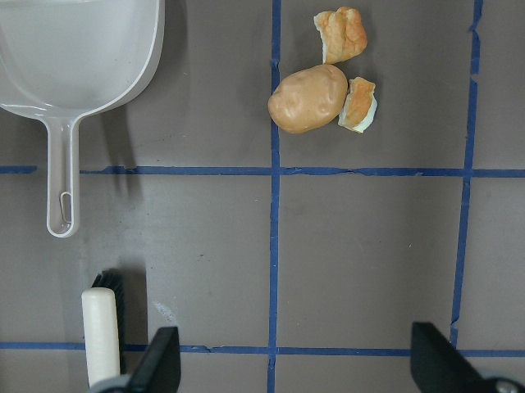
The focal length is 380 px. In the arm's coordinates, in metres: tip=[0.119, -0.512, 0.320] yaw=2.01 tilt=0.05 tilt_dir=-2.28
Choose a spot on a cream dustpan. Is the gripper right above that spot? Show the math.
Cream dustpan: pixel (79, 57)
Going straight down, the gripper lands at: (279, 224)
Offset right in the image ~ -0.240 m
Offset up in the image ~ 0.212 m
Image right, in the arm's axes = (cos(yaw), sin(yaw)) = (cos(2.01), sin(2.01)) = (-0.425, 0.905)
Image up, in the arm's axes = (-sin(yaw), cos(yaw)) = (-0.905, -0.425)
Move = offset right * image right + offset up * image up = -0.240 * (-0.425, 0.905) + 0.212 * (-0.905, -0.425) = (-0.090, -0.307) m
Goal = tip + move = (0.119, -0.512) + (-0.090, -0.307) = (0.029, -0.819) m
Length of the move = sqrt((-0.090)**2 + (-0.307)**2) = 0.320 m
Lined up (within 0.02 m)? 0.320 >= 0.02, so no
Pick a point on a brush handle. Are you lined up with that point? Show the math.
Brush handle: pixel (99, 309)
Going straight down, the gripper lands at: (279, 224)
Offset right in the image ~ -0.214 m
Offset up in the image ~ -0.088 m
Image right, in the arm's axes = (cos(yaw), sin(yaw)) = (cos(2.01), sin(2.01)) = (-0.425, 0.905)
Image up, in the arm's axes = (-sin(yaw), cos(yaw)) = (-0.905, -0.425)
Move = offset right * image right + offset up * image up = -0.214 * (-0.425, 0.905) + (-0.088) * (-0.905, -0.425) = (0.171, -0.156) m
Goal = tip + move = (0.119, -0.512) + (0.171, -0.156) = (0.290, -0.668) m
Length of the move = sqrt(0.171**2 + (-0.156)**2) = 0.231 m
Lined up (within 0.02 m)? 0.231 >= 0.02, so no
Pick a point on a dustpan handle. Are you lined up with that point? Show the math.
Dustpan handle: pixel (62, 130)
Going straight down, the gripper lands at: (279, 224)
Offset right in the image ~ -0.232 m
Offset up in the image ~ 0.118 m
Image right, in the arm's axes = (cos(yaw), sin(yaw)) = (cos(2.01), sin(2.01)) = (-0.425, 0.905)
Image up, in the arm's axes = (-sin(yaw), cos(yaw)) = (-0.905, -0.425)
Move = offset right * image right + offset up * image up = -0.232 * (-0.425, 0.905) + 0.118 * (-0.905, -0.425) = (-0.008, -0.260) m
Goal = tip + move = (0.119, -0.512) + (-0.008, -0.260) = (0.111, -0.772) m
Length of the move = sqrt((-0.008)**2 + (-0.260)**2) = 0.260 m
Lined up (within 0.02 m)? 0.260 >= 0.02, so no
